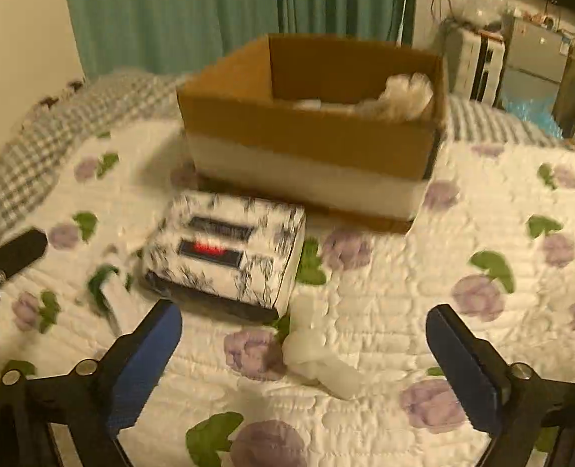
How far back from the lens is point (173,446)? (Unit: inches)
6.0 in
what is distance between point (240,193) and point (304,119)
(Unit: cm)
11.0 cm
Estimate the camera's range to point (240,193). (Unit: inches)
11.0 in
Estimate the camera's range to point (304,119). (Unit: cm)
19.2 cm
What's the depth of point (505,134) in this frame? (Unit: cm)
30.9 cm
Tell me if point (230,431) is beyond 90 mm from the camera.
yes
